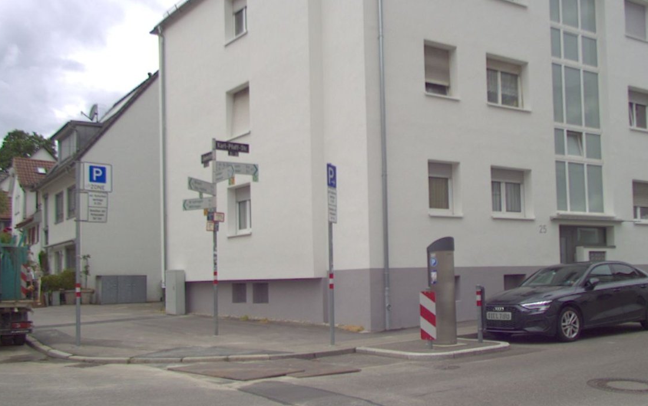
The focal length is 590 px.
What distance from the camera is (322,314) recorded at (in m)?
14.0

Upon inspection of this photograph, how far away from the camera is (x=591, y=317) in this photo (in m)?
10.6

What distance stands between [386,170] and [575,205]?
6.68 m

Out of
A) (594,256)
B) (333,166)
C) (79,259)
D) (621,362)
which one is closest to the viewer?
(621,362)

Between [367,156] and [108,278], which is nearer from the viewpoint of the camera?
[367,156]

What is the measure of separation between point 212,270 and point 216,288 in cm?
62

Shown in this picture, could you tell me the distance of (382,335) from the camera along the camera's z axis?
12.4 meters

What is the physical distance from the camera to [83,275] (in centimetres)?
2619

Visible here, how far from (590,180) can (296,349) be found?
10.9 meters

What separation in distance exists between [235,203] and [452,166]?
20.9ft

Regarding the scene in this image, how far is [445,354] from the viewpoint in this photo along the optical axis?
29.6ft

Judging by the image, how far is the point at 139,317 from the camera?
69.6 feet

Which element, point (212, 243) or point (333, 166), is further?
point (212, 243)

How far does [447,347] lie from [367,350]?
1535 mm

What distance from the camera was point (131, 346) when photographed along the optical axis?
492 inches

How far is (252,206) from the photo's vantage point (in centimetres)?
1596

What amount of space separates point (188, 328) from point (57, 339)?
10.6 feet

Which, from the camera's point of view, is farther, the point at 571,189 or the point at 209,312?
the point at 209,312

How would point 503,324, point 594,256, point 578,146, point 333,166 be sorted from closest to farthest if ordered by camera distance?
1. point 503,324
2. point 333,166
3. point 594,256
4. point 578,146

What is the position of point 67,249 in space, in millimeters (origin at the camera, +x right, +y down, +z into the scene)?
(-11925, 2146, 27441)

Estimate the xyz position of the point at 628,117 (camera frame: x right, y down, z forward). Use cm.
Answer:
(940, -253, 1820)

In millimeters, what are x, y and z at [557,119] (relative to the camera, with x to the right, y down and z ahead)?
(6533, -2245, 16537)

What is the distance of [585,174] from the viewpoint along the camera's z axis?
16888 mm
